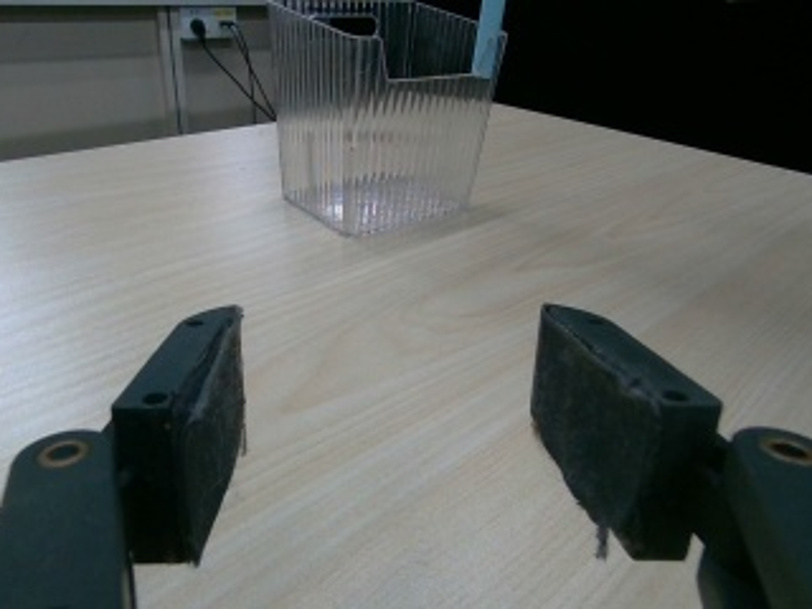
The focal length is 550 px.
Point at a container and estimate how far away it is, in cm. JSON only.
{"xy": [381, 100], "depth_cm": 27.8}
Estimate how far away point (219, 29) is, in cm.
155.8
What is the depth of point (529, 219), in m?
0.354
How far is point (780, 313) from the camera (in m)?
0.266
